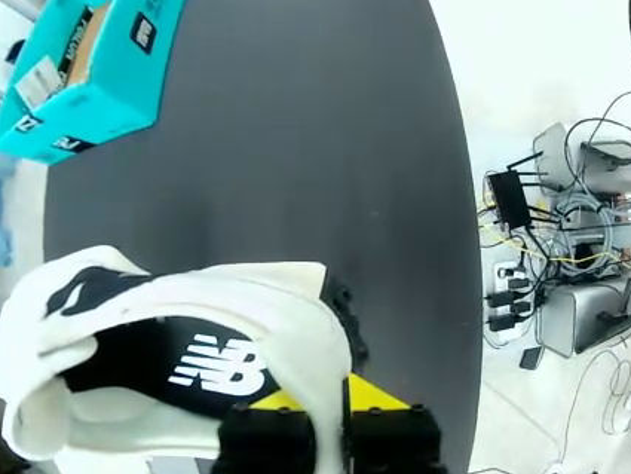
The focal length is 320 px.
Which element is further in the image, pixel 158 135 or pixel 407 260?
pixel 158 135

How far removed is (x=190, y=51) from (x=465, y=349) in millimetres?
575

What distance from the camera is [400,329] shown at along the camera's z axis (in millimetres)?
340

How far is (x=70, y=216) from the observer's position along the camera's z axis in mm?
412

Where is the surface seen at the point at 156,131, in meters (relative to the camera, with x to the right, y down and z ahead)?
(-0.230, -0.158, 0.396)

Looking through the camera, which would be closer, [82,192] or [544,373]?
[82,192]

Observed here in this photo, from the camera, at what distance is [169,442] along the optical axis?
10.2cm

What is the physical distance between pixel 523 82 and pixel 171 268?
1.508 metres

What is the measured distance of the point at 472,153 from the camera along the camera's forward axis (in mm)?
978

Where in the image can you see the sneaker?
[162,361]

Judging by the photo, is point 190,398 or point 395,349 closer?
point 190,398

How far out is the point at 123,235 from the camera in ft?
1.287

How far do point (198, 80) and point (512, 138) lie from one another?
1.073 m

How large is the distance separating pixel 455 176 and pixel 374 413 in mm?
328

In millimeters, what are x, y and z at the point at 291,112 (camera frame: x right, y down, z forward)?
(-30, -157, 372)

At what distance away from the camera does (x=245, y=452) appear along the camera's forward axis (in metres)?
0.068

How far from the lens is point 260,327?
106mm

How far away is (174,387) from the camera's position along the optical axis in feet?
0.409
